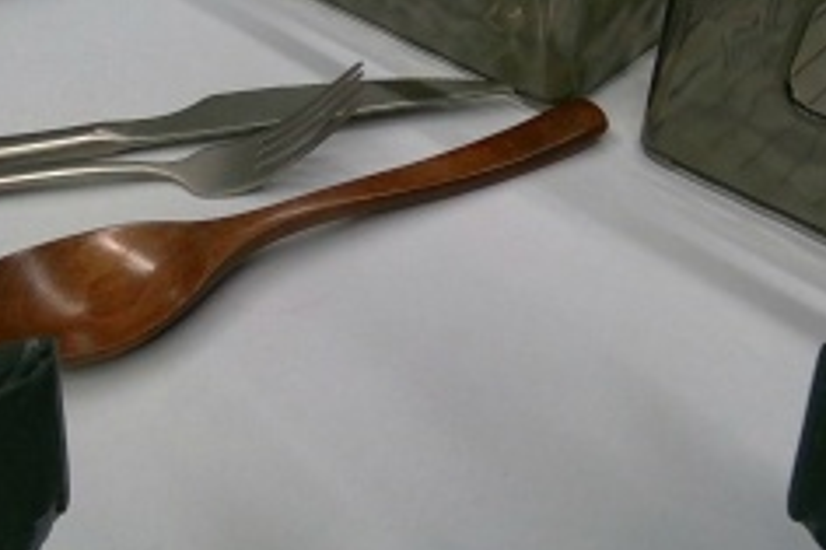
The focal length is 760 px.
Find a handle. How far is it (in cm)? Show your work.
Location: (523, 148)
Edges: (246, 241), (603, 117)
Apparent span = √((603 - 246)² + (241 - 117)²) = 378 px
Actual span ≈ 10.7 cm
Distance from the camera = focal length × actual span / apparent span = 760 × 10.7 / 378 = 21.5 cm
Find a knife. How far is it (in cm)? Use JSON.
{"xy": [232, 113], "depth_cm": 23.6}
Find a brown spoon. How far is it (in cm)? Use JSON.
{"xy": [96, 289], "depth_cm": 18.6}
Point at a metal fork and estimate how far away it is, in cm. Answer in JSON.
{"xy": [229, 169], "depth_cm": 22.1}
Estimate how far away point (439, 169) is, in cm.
20.8
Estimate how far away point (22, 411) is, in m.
0.075
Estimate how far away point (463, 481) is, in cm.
15.4
